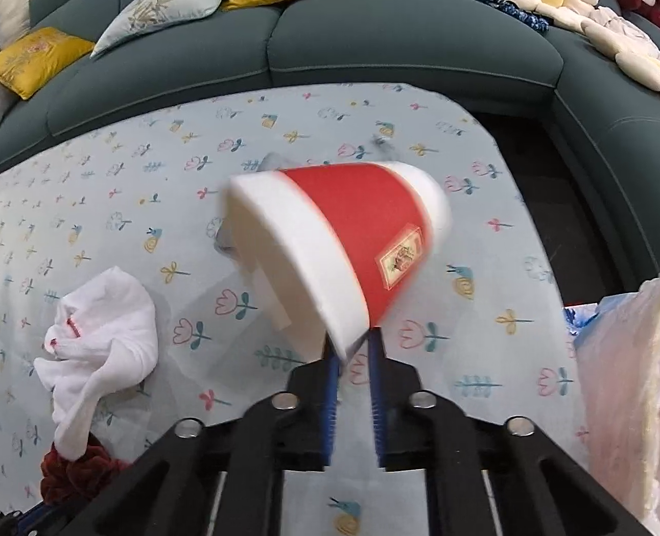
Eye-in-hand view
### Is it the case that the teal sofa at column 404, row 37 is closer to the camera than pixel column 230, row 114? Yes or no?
no

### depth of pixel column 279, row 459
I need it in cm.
The camera is 6.2 centimeters from pixel column 279, row 459.

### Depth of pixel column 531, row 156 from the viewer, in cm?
That's 82.0 centimeters.

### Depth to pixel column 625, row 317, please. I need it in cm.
Depth: 15.2 centimeters.

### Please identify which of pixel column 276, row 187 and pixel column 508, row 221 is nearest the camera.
Pixel column 276, row 187.

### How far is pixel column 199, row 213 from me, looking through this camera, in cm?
I'd say 19.8 centimeters.

